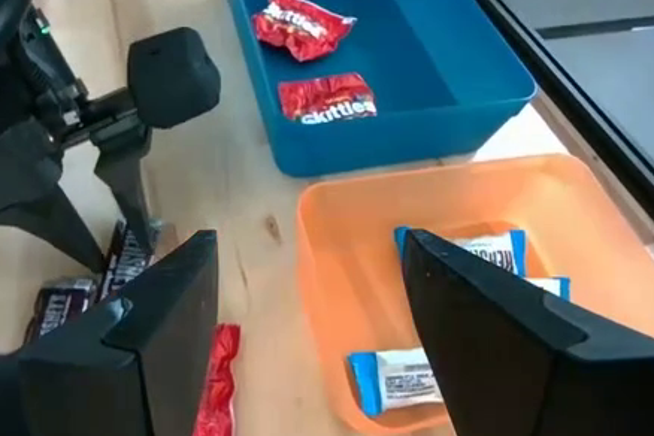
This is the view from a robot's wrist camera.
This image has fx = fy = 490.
Are your fingers closer to the red candy at (296, 26) or the orange tray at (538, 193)?
The orange tray
